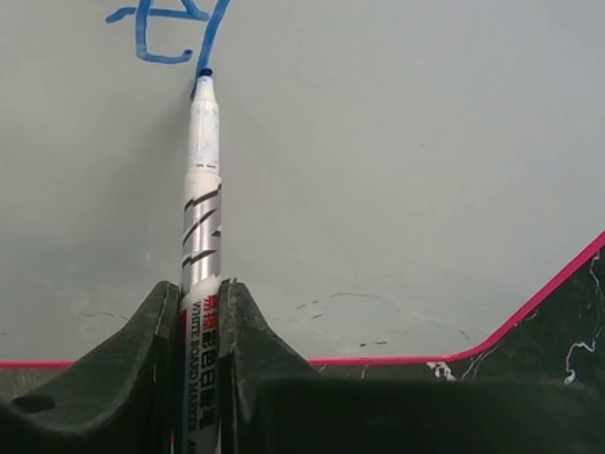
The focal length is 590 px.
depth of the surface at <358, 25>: 16.3 cm
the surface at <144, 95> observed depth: 16.8 cm
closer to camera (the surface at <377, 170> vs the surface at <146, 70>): the surface at <146, 70>
